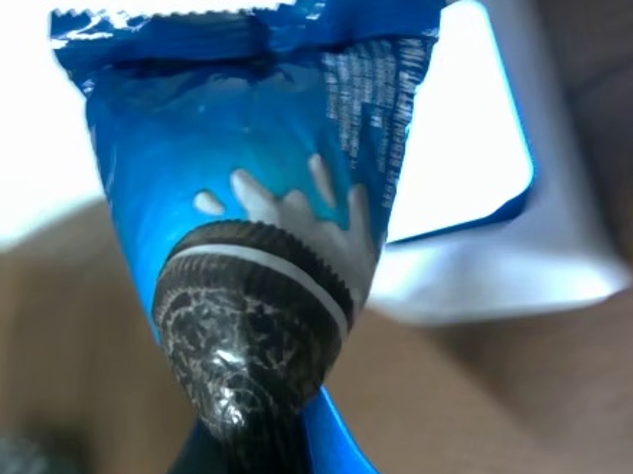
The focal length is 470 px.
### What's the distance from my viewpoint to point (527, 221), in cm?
~17 centimetres

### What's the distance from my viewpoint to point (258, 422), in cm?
~7 centimetres

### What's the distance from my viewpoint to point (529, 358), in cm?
~22 centimetres

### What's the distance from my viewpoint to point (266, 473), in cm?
~6 centimetres

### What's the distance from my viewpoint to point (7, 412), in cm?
~60 centimetres

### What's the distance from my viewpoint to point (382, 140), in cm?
~9 centimetres

